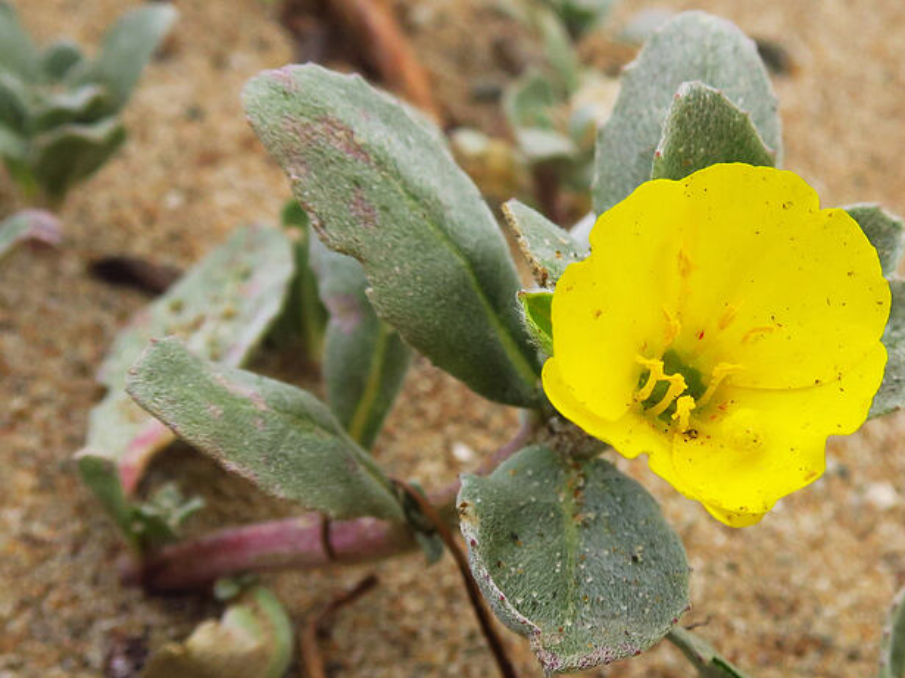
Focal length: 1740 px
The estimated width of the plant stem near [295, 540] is 4 millimeters.
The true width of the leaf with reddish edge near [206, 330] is 11 millimeters.
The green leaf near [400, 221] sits 131 millimeters from the camera.
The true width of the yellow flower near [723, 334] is 23 millimeters.
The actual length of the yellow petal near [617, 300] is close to 18 millimeters.
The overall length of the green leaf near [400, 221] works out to 32 millimeters.
